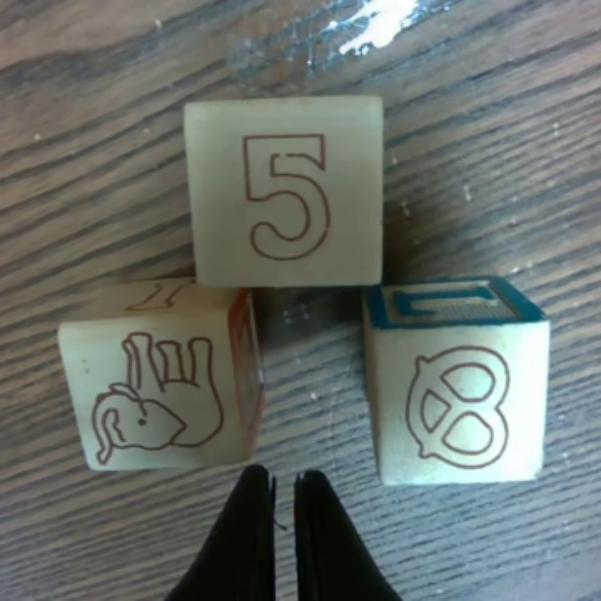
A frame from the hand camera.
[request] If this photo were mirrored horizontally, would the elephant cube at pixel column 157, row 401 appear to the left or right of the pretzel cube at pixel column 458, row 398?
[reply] Right
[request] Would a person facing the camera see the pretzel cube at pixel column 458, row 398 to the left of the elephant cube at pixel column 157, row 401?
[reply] Yes
